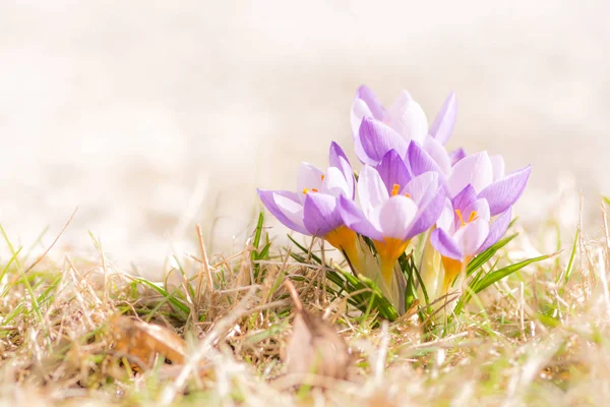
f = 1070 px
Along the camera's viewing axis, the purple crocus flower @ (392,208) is 40.4 cm out.
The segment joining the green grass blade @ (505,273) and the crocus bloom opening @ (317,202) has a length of 9.1 cm.
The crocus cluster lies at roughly 41.0 cm from the camera.
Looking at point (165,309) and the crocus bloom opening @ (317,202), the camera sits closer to the crocus bloom opening @ (317,202).
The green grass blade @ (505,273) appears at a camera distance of 44.7 cm.
